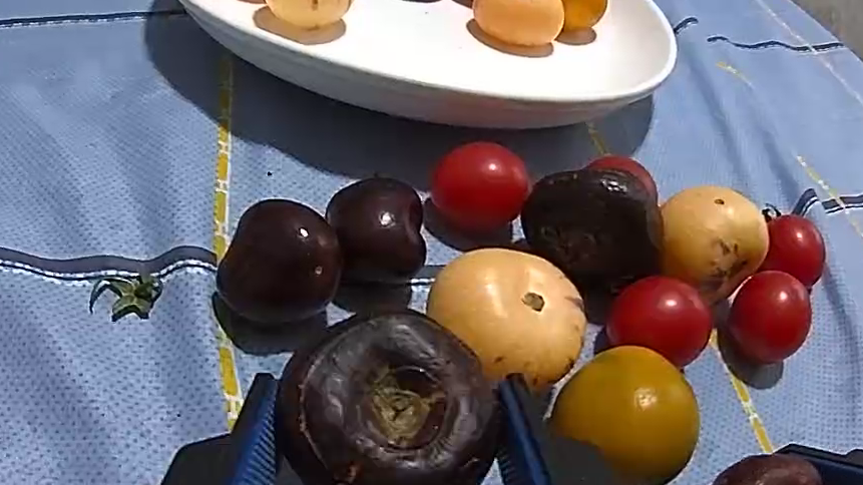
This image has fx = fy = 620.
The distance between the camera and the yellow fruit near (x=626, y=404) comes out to 0.127 m.
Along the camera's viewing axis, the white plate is 0.281 m out.
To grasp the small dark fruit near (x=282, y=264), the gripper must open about 0.029 m.
